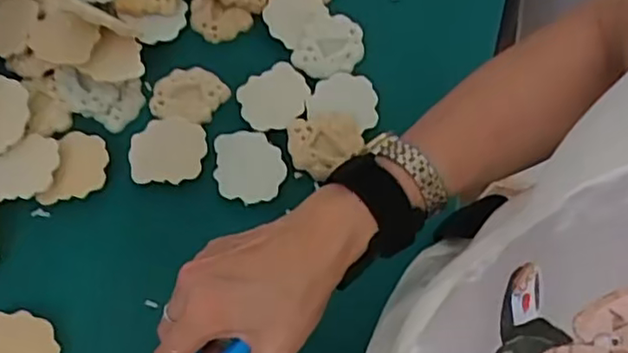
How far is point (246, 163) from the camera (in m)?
0.53
